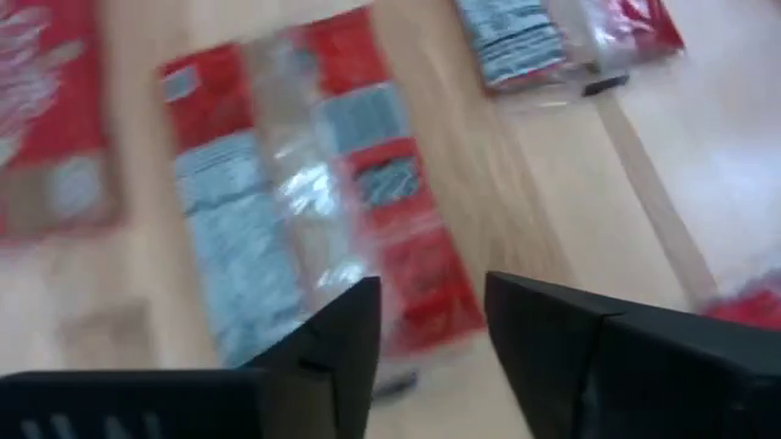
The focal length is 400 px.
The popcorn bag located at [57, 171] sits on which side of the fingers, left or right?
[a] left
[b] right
[a] left

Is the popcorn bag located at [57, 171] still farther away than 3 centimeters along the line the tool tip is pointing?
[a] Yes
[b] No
[a] Yes

